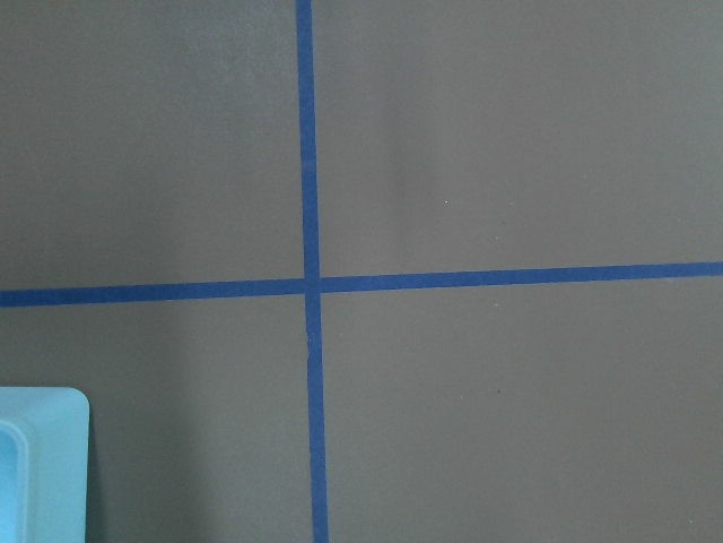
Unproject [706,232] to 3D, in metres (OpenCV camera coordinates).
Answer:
(0.260, -0.028, 0.391)

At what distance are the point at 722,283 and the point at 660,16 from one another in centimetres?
20.5

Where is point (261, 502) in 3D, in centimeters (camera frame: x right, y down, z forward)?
(-6.5, 15.1, 33.6)

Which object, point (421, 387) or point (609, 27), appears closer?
point (421, 387)

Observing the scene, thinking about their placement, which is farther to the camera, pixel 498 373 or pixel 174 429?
pixel 498 373

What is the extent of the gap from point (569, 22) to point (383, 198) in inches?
7.45

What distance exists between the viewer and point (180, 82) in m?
0.331

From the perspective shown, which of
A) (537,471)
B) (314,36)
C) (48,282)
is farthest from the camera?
(537,471)

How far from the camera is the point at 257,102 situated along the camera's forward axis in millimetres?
339

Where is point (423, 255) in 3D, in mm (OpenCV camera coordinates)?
(42, -10, 356)

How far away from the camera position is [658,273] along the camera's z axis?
0.384 metres

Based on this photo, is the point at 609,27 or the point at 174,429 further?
the point at 609,27

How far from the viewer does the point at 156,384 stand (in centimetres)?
32.7

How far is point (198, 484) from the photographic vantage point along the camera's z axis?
13.00 inches

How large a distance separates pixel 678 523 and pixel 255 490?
31.1cm

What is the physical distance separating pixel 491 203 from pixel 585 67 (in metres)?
0.123

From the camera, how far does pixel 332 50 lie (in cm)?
34.7

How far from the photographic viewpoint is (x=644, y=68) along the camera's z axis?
0.384 meters

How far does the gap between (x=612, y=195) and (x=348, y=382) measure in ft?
0.766

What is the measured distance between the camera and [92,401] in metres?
0.321

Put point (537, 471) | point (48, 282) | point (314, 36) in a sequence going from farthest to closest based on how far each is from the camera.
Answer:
1. point (537, 471)
2. point (314, 36)
3. point (48, 282)

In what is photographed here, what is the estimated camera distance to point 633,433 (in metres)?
0.380

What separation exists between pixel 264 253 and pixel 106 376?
12.3cm
